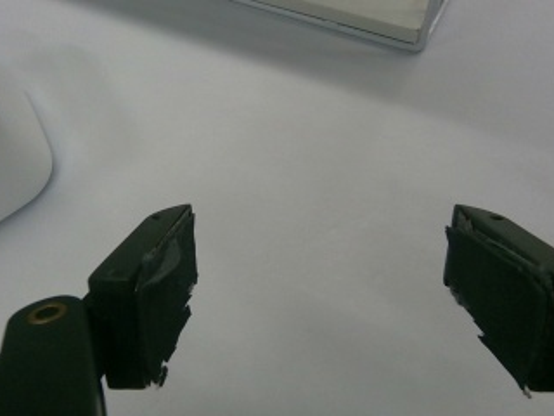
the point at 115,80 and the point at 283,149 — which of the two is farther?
the point at 115,80

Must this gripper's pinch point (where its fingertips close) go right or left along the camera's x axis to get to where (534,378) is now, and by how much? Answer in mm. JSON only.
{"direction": "right", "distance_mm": 36}

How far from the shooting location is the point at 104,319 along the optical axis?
68 mm

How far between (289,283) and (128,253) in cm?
11.1

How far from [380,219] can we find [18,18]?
30.8 cm

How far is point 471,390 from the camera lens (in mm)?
149

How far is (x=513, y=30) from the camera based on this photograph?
8.79 inches

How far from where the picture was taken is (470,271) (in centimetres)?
8.8

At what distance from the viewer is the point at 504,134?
19.5 cm

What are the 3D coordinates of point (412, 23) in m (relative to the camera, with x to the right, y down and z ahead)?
(0.079, -0.108, 0.216)

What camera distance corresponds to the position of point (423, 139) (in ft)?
0.66

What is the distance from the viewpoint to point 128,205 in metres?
0.21

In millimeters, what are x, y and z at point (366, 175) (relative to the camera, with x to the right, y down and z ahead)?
(47, -17, 196)

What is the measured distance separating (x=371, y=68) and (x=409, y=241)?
111 millimetres

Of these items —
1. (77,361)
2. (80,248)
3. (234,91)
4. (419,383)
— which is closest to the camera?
(77,361)

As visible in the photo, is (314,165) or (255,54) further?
(255,54)

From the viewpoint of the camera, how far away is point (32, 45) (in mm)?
275

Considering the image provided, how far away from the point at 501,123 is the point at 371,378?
0.487 feet

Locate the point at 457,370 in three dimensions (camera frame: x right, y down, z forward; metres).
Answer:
(0.075, 0.067, 0.153)

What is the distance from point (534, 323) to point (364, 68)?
191mm

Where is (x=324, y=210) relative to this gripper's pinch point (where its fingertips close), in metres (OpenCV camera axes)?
(0.012, -0.005, 0.079)

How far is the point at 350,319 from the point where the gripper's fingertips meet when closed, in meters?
0.07

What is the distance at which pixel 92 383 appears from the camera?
0.171 feet

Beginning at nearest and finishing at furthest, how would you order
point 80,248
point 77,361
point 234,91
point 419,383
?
point 77,361
point 419,383
point 80,248
point 234,91

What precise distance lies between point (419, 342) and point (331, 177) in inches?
3.52

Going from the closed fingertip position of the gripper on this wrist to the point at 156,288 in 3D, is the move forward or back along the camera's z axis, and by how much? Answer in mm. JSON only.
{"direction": "back", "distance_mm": 37}

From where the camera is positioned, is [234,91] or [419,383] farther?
[234,91]
